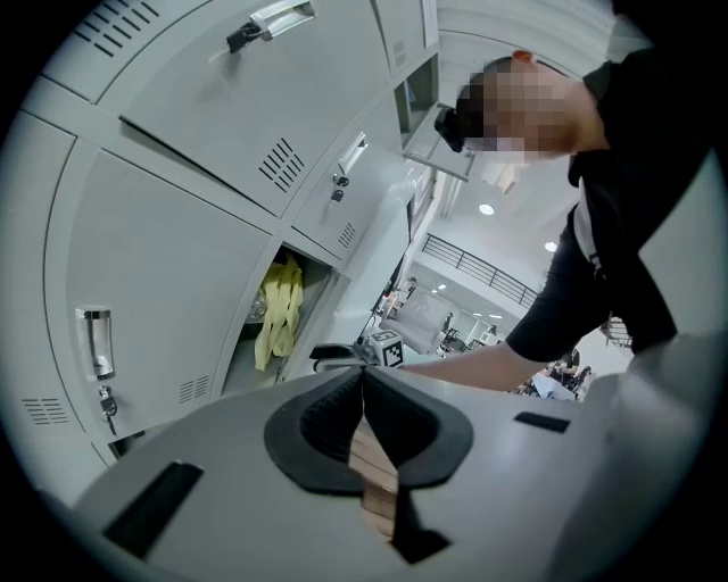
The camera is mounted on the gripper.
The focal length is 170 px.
Prompt: Depth difference? the point at <273, 301> vs. the point at <320, 400>. (in centimetres)
Response: 38.2 cm.

Prompt: What's the range from the camera to the point at <237, 155>? (in centimetres)
Response: 15.2 cm.

Prompt: Can you measure the point at <287, 191> to the point at <504, 231>? (in centimetres)
Response: 726.3 cm.

Prompt: Order the point at <287, 191> and the point at <477, 231> by distance to the camera: which is closest?
Response: The point at <287, 191>.

Prompt: Which is farther away in this picture, the point at <504, 231> or the point at <256, 357>?
Response: The point at <504, 231>.

